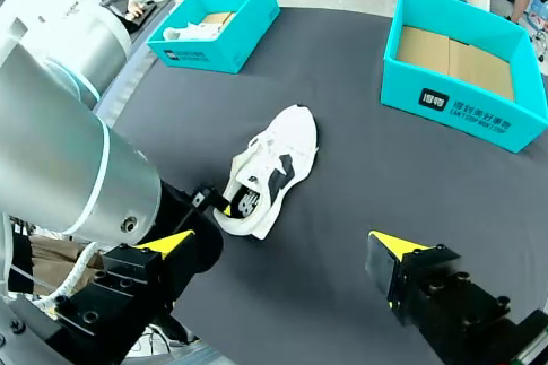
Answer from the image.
- The length of the shoe located at (279, 158) is what? I need it in cm. Reply in plain English.
- It's about 28 cm long.
- how far is it the teal shoebox located at (452, 51) to the shoe located at (279, 158)
I need it in cm. Reply in plain English.
- ~54 cm
- Looking at this photo, what's the depth of the teal shoebox located at (452, 51)? I need it in cm. Reply in plain English.
- Maybe 48 cm.
- i need the depth for the shoe located at (279, 158)
I need it in cm. Reply in plain English.
- I'd say 43 cm.
